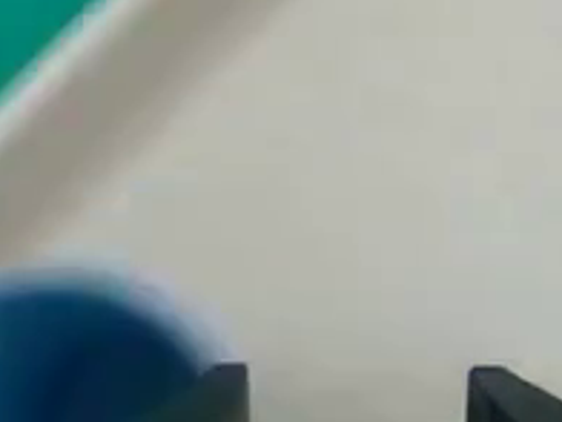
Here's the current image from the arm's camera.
Find the distance between pixel x=293, y=78 and the camera. A rough figure will do. -> 33 cm
Pixel x=377, y=377 is how far from the camera? A rough figure will do. -> 31 cm
Does pixel x=41, y=170 fall at a range of less than 40 cm from the camera? True or false? -> true
